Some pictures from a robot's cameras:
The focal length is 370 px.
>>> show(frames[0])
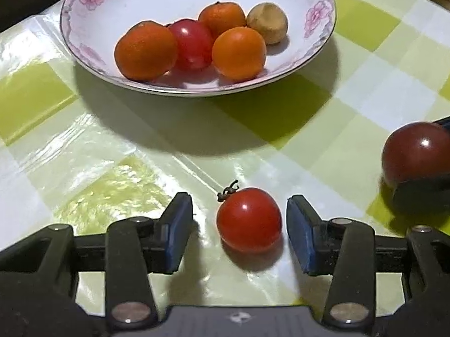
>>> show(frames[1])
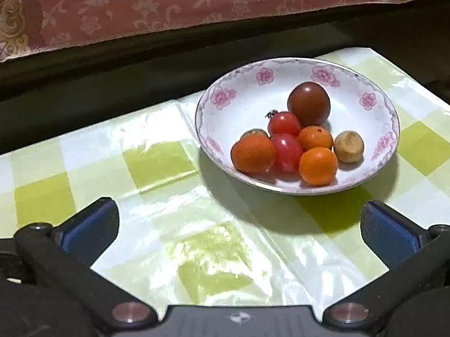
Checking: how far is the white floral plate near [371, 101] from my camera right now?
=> 0.351 m
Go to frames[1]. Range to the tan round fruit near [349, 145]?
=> 0.302 m
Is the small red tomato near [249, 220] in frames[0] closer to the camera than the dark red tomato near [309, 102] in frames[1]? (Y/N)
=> Y
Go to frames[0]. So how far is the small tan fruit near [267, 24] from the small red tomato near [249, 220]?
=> 0.127 m
